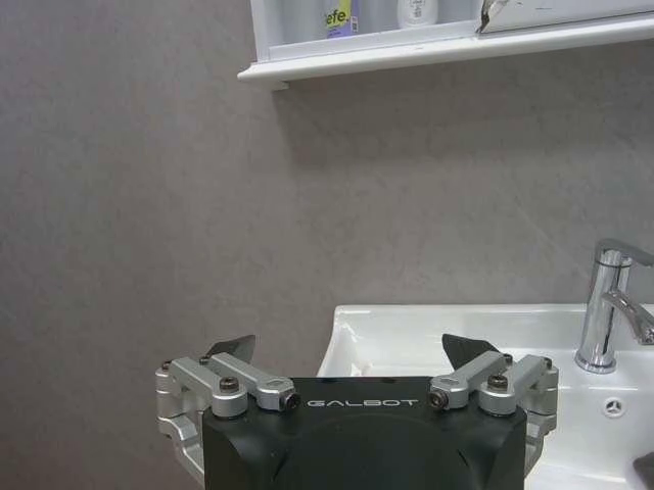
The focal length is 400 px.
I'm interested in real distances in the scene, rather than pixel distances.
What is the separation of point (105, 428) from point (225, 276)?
1.684 feet

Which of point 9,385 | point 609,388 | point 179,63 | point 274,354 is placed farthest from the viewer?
point 9,385

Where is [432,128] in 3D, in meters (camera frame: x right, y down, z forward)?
(0.154, -0.181, 0.591)

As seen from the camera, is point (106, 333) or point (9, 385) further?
point (9, 385)

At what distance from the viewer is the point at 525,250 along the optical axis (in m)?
0.62

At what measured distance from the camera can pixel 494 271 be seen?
63.7 centimetres

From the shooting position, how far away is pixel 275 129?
63.4 cm

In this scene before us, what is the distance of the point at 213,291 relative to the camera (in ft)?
2.44

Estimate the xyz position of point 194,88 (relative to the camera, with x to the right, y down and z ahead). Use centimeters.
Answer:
(-21.7, -26.1, 63.9)

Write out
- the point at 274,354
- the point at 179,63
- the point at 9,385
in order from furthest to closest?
1. the point at 9,385
2. the point at 274,354
3. the point at 179,63

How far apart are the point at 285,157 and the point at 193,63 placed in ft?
0.68

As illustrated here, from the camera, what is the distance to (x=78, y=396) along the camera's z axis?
88.6cm

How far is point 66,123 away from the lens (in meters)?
0.69

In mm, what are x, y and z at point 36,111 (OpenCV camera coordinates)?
(-518, -245, 697)

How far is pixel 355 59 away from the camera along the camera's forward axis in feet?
1.56

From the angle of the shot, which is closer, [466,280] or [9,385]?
[466,280]

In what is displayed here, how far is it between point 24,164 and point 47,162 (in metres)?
0.05

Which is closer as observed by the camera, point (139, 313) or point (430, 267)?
point (430, 267)

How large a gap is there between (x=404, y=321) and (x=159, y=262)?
46.0 cm

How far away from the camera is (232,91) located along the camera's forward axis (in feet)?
2.07

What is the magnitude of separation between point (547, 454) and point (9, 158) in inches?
40.26

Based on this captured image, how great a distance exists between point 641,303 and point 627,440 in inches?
8.15

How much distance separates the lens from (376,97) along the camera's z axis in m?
0.59
